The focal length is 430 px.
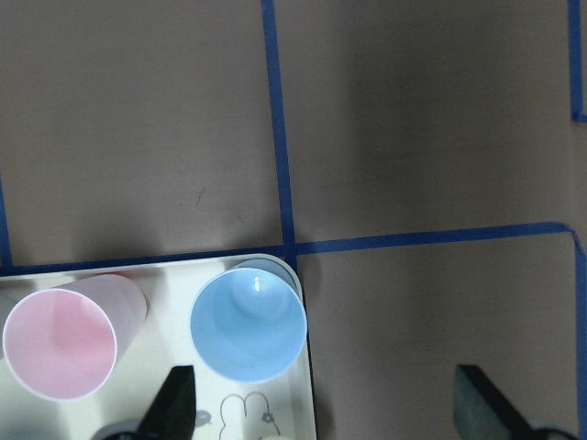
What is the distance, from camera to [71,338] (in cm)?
32.3

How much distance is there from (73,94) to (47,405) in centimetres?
26.6

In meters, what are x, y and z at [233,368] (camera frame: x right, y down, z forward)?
(-0.043, 0.101, 0.290)

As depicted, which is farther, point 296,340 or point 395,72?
point 395,72

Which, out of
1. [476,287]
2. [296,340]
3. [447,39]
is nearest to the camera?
[296,340]

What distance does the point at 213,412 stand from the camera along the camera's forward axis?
1.209 feet

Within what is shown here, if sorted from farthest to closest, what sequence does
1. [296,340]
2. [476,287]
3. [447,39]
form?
[476,287], [447,39], [296,340]

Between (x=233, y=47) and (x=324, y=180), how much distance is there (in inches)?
5.00

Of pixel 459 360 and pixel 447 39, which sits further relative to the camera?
pixel 459 360

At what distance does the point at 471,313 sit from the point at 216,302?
0.211 m

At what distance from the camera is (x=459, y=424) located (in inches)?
5.60

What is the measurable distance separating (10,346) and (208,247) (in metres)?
0.153

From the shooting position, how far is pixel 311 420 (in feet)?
1.188

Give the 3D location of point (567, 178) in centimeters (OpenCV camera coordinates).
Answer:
(22.0, -3.5, 34.4)

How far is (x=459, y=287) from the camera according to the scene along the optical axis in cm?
35.5

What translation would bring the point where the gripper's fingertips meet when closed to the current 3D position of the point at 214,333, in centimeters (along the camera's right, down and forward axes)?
(-7.1, 2.3, 14.5)

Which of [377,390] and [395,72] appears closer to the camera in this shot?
[395,72]

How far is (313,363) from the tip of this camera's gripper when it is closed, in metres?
0.215

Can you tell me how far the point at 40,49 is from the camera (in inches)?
13.30

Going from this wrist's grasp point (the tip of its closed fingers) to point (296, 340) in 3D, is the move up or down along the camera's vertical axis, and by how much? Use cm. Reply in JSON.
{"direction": "down", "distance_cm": 2.3}

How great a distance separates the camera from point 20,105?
34.3cm

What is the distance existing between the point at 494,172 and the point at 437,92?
8.0 centimetres

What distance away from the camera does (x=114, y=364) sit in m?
0.273

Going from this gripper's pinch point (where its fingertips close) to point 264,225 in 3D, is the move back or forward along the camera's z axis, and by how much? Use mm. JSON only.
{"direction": "forward", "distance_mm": 191}

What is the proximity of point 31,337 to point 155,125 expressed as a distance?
18.2 centimetres

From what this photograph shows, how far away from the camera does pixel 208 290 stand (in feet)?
0.952

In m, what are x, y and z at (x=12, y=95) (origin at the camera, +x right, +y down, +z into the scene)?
(-0.229, -0.102, 0.342)
